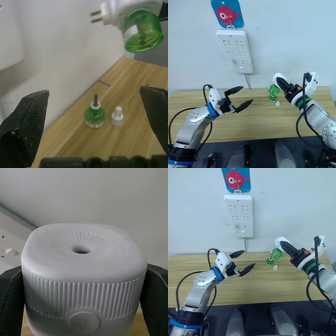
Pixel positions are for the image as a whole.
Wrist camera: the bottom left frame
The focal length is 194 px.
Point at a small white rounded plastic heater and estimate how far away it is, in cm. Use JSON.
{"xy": [84, 280], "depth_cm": 7.1}
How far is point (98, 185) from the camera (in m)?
0.189
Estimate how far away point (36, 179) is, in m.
0.192
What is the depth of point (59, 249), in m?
0.090
